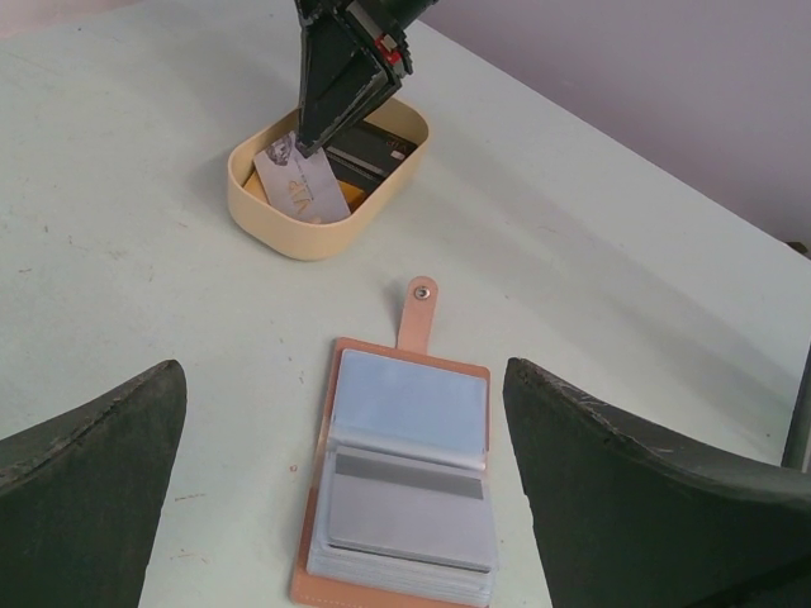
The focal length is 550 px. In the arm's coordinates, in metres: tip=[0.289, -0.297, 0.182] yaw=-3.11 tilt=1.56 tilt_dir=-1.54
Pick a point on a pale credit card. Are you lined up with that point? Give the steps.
Pale credit card: pixel (304, 193)
Where the gripper would land if it went straight down: (279, 544)
Offset right in the image ≈ -0.002 m
Offset up in the image ≈ 0.246 m
Image right, in the arm's axes = (cos(yaw), sin(yaw)) = (cos(-3.11), sin(-3.11)) = (-1.000, -0.032)
Image up, in the arm's axes = (-sin(yaw), cos(yaw)) = (0.032, -1.000)
Move = offset right · image right + offset up · image up = -0.002 · (-1.000, -0.032) + 0.246 · (0.032, -1.000) = (0.010, -0.246) m
Target = tip + move = (0.289, -0.297) + (0.010, -0.246) = (0.299, -0.543) m
Length of the move = √(0.010² + (-0.246)²) = 0.246 m
Lined up (within 0.02 m)? 0.246 ≥ 0.02, so no
